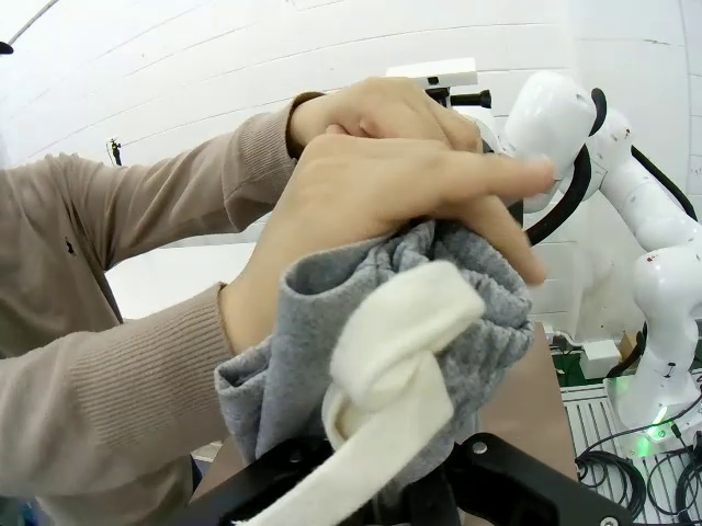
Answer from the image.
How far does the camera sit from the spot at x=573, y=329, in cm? 173.9 centimetres
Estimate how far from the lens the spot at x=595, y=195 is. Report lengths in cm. 144.2 centimetres
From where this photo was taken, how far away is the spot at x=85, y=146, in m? 1.952 metres
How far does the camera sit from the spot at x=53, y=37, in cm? 163.2 centimetres
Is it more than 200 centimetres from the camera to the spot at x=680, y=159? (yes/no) no
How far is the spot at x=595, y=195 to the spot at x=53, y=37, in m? 3.081 metres
